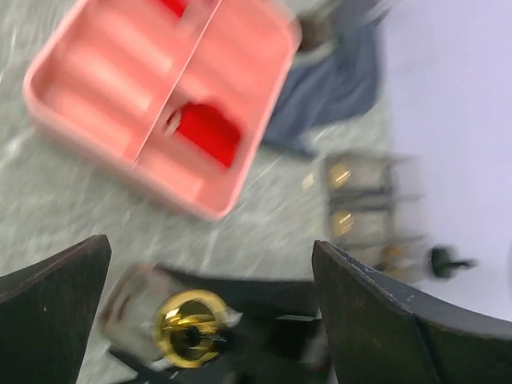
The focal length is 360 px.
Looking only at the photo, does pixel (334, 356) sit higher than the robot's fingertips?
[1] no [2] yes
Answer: 1
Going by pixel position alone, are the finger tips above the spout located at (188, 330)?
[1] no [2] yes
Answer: 2
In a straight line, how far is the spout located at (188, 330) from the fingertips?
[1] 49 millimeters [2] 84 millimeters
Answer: 1
